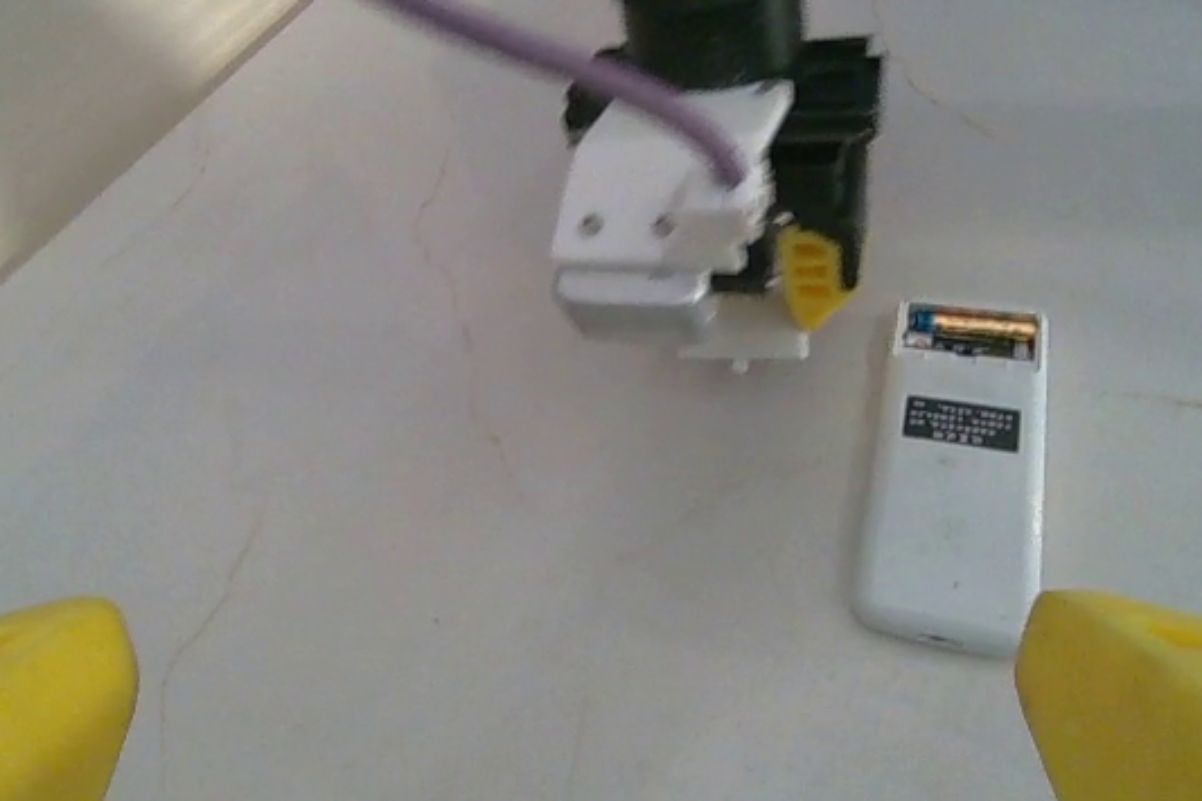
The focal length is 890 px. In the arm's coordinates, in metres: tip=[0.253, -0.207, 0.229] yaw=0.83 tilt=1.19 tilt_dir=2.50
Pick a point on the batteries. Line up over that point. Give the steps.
Batteries: at (968, 319)
Spot straight below the gripper: below the image
Offset right in the image ~ 0.107 m
Offset up in the image ~ 0.183 m
Image right, in the arm's axes = (cos(yaw), sin(yaw)) = (cos(0.83), sin(0.83)) = (0.675, 0.738)
Image up, in the arm's axes = (-sin(yaw), cos(yaw)) = (-0.738, 0.675)
Move = offset right * image right + offset up * image up = 0.107 * (0.675, 0.738) + 0.183 * (-0.738, 0.675) = (-0.063, 0.202) m
Target = tip + move = (0.253, -0.207) + (-0.063, 0.202) = (0.190, -0.005) m
Length of the move = sqrt((-0.063)**2 + 0.202**2) = 0.212 m
Lined up before moving (within 0.02 m)? 0.212 >= 0.02, so no
